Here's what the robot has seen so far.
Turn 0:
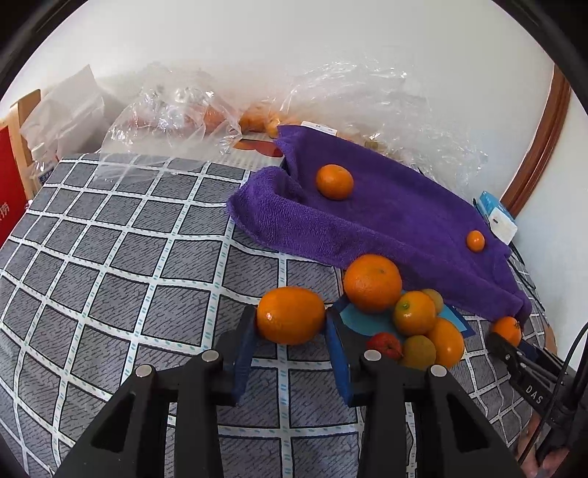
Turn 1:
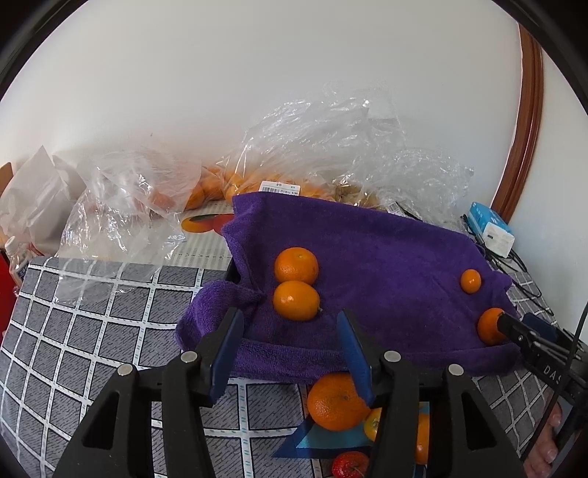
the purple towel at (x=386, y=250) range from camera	10.6 in
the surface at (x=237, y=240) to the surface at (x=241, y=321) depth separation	3.2 in
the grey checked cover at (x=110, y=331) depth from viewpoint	5.3 in
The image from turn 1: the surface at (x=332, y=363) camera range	4.9 in
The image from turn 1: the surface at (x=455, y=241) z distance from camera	10.8 in
